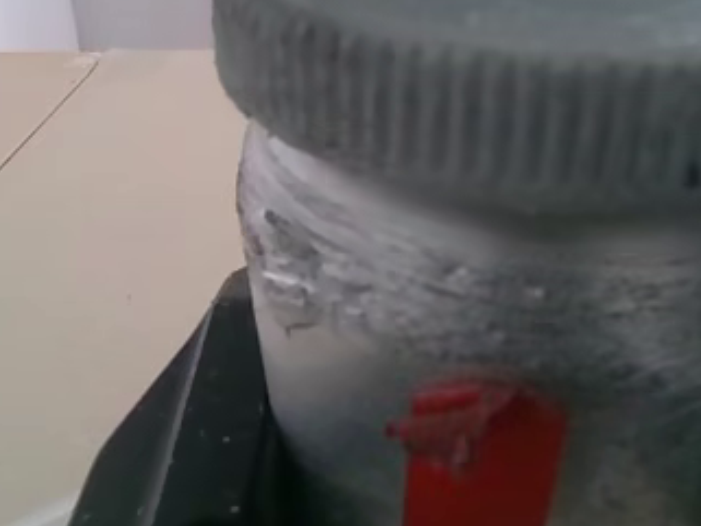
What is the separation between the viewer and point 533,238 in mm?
53

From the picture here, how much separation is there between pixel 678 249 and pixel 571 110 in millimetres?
12

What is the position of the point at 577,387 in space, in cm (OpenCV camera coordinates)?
(1.5, 0.8, 5.5)

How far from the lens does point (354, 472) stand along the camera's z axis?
0.062 m

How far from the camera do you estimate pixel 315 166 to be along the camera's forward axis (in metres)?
0.056

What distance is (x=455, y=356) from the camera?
5.5 cm

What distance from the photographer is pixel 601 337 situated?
0.054 meters

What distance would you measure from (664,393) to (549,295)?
0.035 feet

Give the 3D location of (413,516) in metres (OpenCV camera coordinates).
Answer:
(0.004, 0.017, 0.059)

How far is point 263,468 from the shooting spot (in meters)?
0.063

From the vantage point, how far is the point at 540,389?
5.5cm

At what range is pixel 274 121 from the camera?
5.6 cm

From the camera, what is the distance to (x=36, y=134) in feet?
1.840

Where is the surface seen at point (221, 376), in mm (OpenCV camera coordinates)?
(-10, 9, 70)

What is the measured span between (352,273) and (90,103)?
597mm
